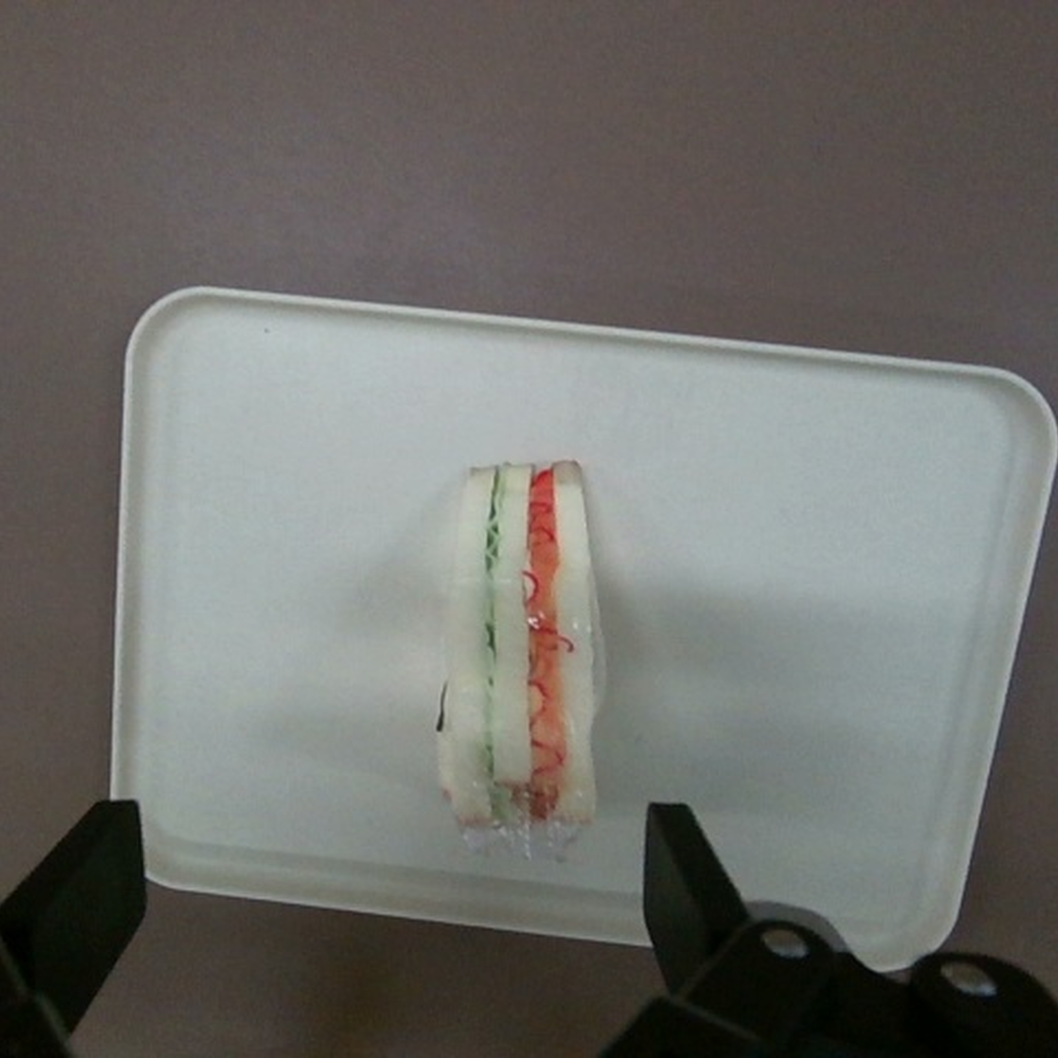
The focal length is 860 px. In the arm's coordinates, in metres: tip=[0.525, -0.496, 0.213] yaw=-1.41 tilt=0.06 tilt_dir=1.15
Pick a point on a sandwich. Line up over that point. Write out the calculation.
Sandwich: at (521, 651)
Going straight down, the gripper lands at: (450, 631)
Gap right in the image ~ 0.026 m
Gap up in the image ~ -0.005 m
Image right, in the arm's axes = (cos(yaw), sin(yaw)) = (cos(-1.41), sin(-1.41)) = (0.160, -0.987)
Image up, in the arm's axes = (-sin(yaw), cos(yaw)) = (0.987, 0.160)
Move = gap right * image right + gap up * image up = 0.026 * (0.160, -0.987) + (-0.005) * (0.987, 0.160) = (-0.001, -0.026) m
Target = tip + move = (0.525, -0.496) + (-0.001, -0.026) = (0.524, -0.522) m
Distance to move = sqrt((-0.001)**2 + (-0.026)**2) = 0.026 m
Already lined up (within 0.02 m)? 0.026 >= 0.02, so no
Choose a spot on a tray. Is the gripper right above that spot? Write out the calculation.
Tray: at (305, 486)
Going straight down, the gripper lands at: (450, 631)
Gap right in the image ~ -0.065 m
Gap up in the image ~ 0.049 m
Image right, in the arm's axes = (cos(yaw), sin(yaw)) = (cos(-1.41), sin(-1.41)) = (0.160, -0.987)
Image up, in the arm's axes = (-sin(yaw), cos(yaw)) = (0.987, 0.160)
Move = gap right * image right + gap up * image up = -0.065 * (0.160, -0.987) + 0.049 * (0.987, 0.160) = (0.038, 0.072) m
Target = tip + move = (0.525, -0.496) + (0.038, 0.072) = (0.563, -0.424) m
Distance to move = sqrt(0.038**2 + 0.072**2) = 0.081 m
Lined up (within 0.02 m)? 0.081 >= 0.02, so no
